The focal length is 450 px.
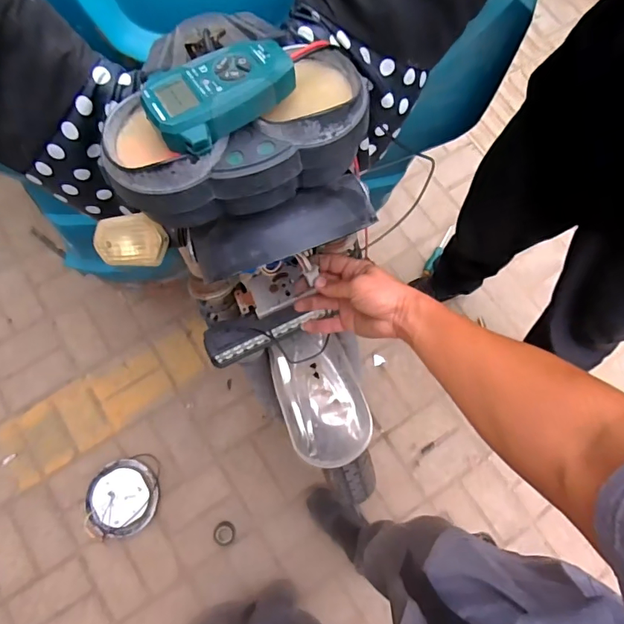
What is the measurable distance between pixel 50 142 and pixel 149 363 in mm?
881

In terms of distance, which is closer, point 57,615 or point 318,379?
point 318,379

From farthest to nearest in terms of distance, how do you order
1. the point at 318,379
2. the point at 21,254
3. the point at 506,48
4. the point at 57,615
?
1. the point at 21,254
2. the point at 57,615
3. the point at 318,379
4. the point at 506,48

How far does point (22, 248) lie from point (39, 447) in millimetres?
571

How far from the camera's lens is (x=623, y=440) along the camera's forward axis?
0.918 feet

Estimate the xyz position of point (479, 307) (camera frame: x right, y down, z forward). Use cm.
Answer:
(49.0, -1.2, 132.5)

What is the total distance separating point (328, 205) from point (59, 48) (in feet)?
0.853

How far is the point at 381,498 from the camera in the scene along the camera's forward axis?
119.2 cm

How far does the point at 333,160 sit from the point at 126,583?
116.1 centimetres

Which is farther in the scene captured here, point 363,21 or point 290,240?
point 363,21

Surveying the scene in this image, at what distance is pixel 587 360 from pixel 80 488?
1.215 metres

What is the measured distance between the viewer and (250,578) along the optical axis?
1.167 m

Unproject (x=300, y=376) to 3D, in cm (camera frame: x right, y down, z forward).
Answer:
(-1.9, 10.3, 72.9)

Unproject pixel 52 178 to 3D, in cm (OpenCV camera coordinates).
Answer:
(-27.7, -14.3, 48.5)

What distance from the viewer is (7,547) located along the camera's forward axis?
1.106 meters

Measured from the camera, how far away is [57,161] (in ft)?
1.520

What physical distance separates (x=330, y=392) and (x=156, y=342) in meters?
0.714

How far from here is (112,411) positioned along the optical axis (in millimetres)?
1204

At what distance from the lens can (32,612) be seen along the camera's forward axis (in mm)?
1077

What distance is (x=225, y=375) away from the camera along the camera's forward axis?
1.253 meters

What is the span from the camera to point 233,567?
1.164 meters

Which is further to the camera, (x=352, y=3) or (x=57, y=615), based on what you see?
(x=57, y=615)

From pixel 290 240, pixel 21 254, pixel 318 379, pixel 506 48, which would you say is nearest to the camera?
pixel 290 240
